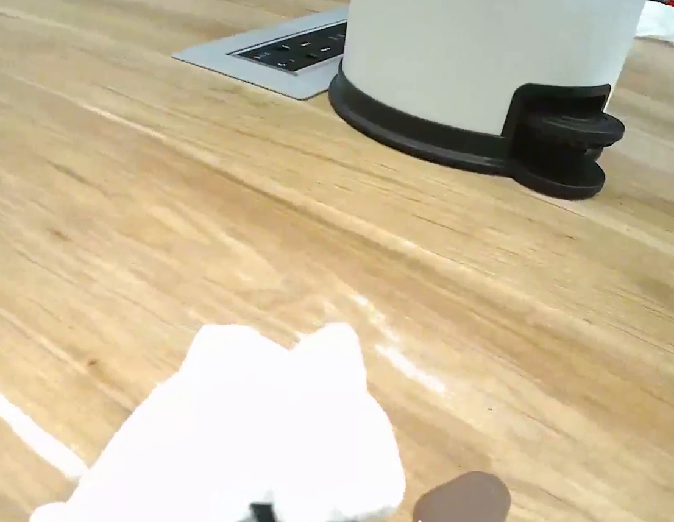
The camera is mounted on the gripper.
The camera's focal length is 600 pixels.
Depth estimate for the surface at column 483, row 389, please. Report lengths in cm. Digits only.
20.3
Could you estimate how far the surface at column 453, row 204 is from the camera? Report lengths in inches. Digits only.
12.1
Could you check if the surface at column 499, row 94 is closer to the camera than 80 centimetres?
yes
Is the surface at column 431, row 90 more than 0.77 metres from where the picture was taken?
no
